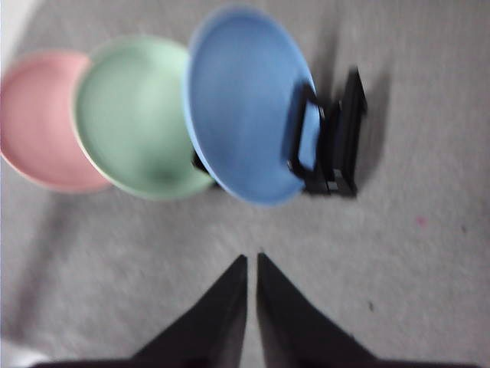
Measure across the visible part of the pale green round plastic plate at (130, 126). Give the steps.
True size ≈ 19.2 cm
Opposite edges: (121, 40), (152, 198)
Size in pixels = √((152 - 121)² + (198 - 40)²) = 161 px
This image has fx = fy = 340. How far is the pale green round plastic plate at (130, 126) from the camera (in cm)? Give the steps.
Distance = focal length · true size / size in pixels = 340 · 19.2 / 161 = 40.5 cm
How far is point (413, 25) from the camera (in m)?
0.421
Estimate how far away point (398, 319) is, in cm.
32.6
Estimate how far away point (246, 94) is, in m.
0.356
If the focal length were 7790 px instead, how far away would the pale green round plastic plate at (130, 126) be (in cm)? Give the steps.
Distance = focal length · true size / size in pixels = 7790 · 19.2 / 161 = 929.0 cm
